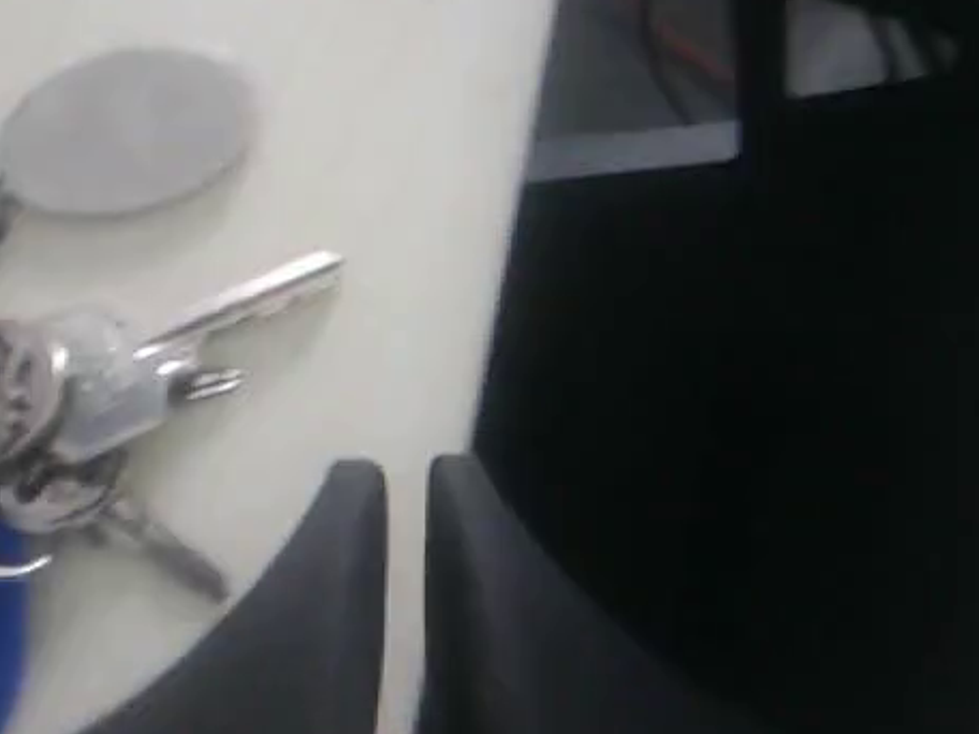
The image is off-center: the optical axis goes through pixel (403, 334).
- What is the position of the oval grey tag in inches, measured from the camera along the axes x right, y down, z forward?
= (-1.6, -1.2, 6.1)
